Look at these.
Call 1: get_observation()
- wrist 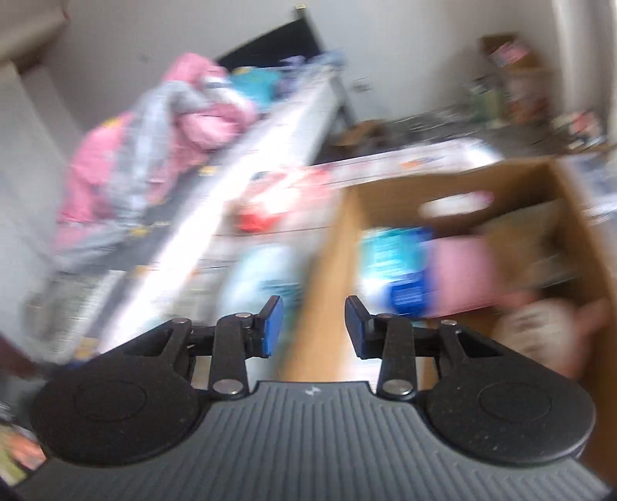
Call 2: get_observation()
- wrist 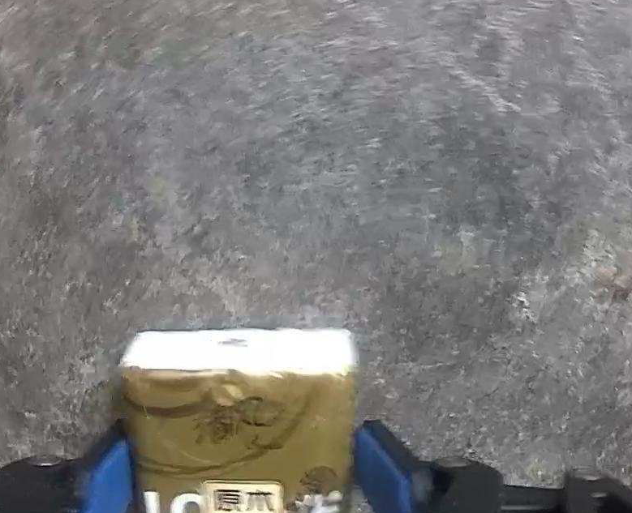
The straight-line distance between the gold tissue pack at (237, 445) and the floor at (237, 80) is 3 in.
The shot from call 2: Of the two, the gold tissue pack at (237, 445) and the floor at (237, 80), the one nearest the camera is the gold tissue pack.
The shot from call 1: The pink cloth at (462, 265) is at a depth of 12 in.
